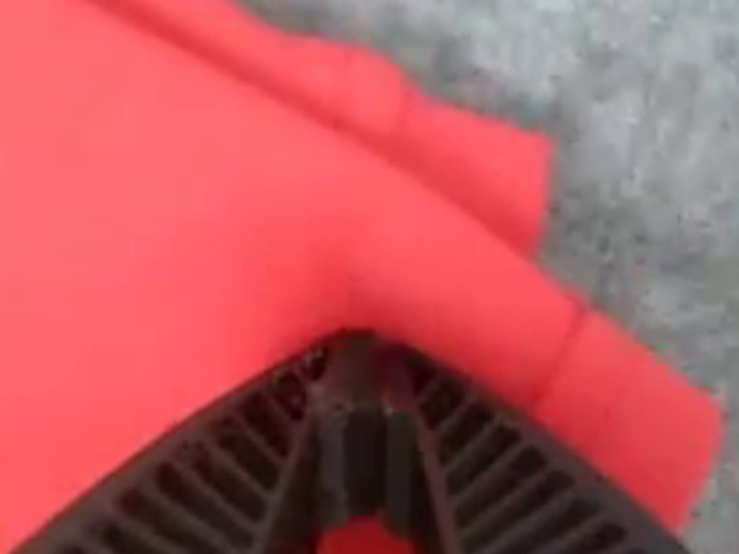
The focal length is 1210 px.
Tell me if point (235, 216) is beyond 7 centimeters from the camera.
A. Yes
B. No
A.
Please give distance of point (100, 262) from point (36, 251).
0.7 centimeters.
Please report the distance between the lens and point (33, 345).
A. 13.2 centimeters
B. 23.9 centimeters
A.
